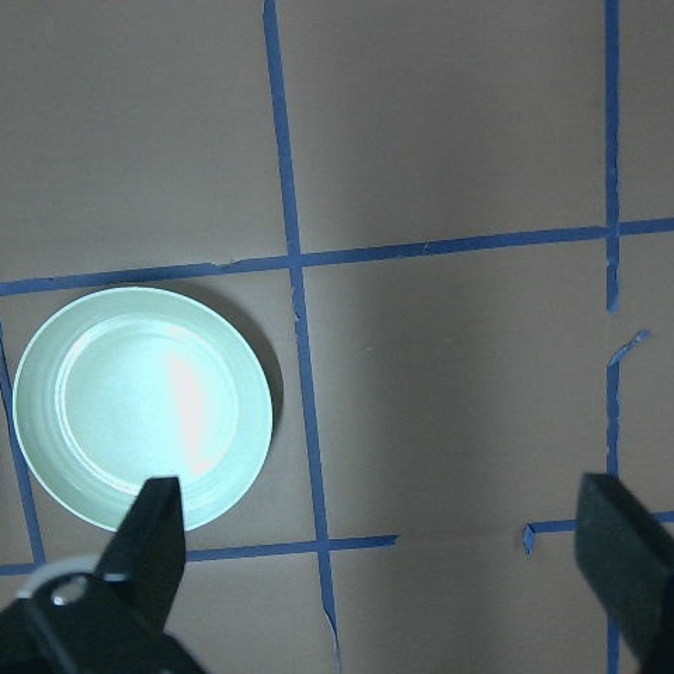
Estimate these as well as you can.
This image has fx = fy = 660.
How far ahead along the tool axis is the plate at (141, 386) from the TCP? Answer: 0.341 m.
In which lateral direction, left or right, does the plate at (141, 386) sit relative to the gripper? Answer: Left.
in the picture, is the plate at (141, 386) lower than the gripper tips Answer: No.
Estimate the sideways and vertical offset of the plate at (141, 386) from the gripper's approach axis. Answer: Left by 0.167 m and down by 0.074 m.
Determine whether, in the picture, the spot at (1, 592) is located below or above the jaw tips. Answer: Below.
